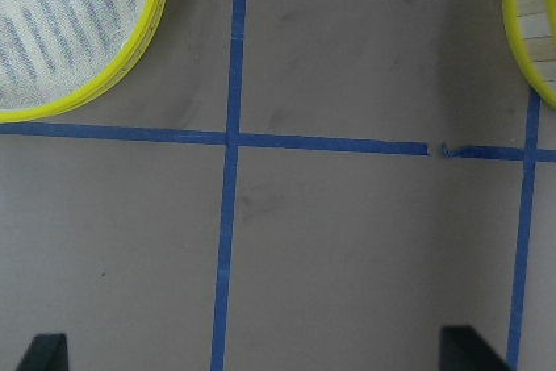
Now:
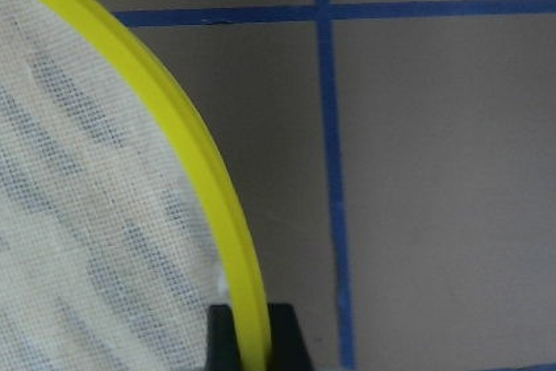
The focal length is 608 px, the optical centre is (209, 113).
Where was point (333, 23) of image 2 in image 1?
out of view
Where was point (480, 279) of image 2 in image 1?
out of view
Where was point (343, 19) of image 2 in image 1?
out of view
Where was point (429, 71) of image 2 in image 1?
out of view
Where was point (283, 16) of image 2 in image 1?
out of view
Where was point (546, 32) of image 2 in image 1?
out of view
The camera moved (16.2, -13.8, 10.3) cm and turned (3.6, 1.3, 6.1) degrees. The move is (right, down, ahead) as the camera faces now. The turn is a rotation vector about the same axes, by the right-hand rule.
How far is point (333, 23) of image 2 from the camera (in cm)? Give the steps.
Match in image 1: out of view, so can't triangulate
Estimated depth ≈ 38.5 cm
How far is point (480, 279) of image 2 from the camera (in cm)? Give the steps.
Match in image 1: out of view, so can't triangulate
Estimated depth ≈ 38.8 cm
